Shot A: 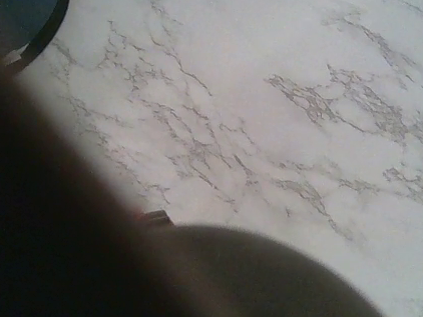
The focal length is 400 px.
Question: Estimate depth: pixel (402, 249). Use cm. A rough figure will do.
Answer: 28

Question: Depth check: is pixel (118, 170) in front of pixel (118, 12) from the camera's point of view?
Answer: Yes.

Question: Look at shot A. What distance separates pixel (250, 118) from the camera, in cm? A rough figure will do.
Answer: 32

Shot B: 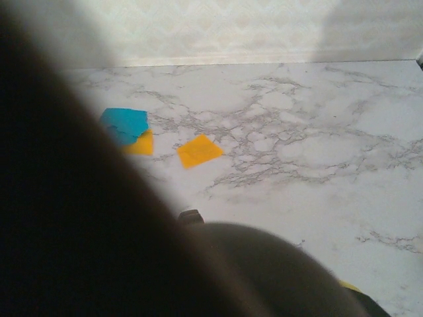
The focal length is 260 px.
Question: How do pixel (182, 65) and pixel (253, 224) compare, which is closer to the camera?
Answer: pixel (253, 224)

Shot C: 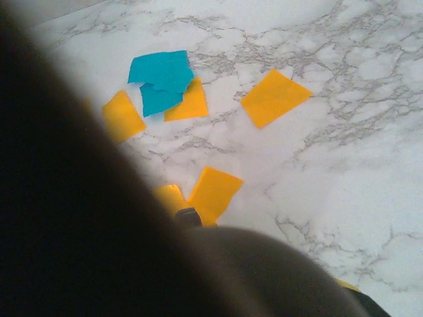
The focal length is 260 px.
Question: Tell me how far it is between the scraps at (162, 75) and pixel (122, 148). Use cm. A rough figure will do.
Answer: 10

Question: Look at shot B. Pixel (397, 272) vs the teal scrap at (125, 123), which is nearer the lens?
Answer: pixel (397, 272)

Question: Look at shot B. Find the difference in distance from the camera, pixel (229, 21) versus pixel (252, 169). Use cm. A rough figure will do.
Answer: 6

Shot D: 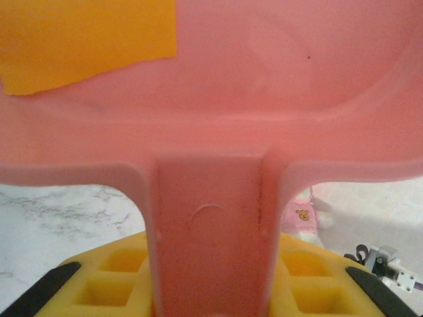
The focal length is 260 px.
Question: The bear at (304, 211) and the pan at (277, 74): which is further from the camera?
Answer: bear

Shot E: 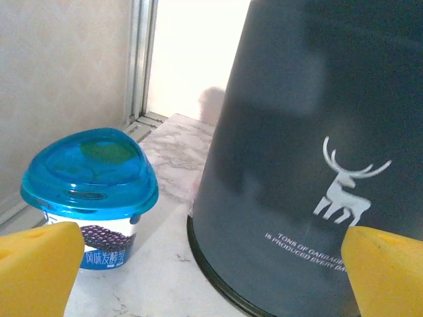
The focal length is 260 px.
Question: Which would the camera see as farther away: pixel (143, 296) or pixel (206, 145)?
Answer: pixel (206, 145)

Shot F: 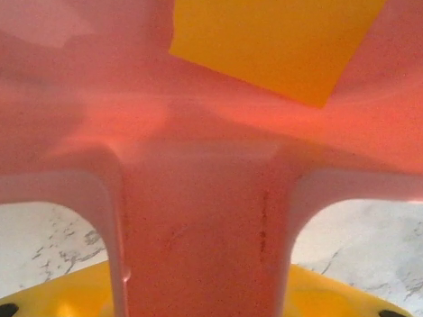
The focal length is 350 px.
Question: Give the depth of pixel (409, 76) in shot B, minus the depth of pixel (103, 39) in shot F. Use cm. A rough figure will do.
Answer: 39

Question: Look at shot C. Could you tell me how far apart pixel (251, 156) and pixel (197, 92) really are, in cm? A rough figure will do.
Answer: 10

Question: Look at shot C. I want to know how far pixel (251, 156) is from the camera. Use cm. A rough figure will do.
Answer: 26

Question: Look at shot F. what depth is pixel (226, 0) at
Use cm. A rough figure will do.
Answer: 7

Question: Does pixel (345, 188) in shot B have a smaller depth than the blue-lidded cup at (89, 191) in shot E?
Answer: No.

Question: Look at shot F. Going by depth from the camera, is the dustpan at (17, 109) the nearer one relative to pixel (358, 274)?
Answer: Yes.

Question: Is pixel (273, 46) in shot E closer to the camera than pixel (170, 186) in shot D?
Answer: No.

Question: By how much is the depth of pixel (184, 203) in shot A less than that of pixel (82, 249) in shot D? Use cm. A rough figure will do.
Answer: 5

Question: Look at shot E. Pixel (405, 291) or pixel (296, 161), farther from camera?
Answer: pixel (296, 161)

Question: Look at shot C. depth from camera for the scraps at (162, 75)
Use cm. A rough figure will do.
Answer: 31

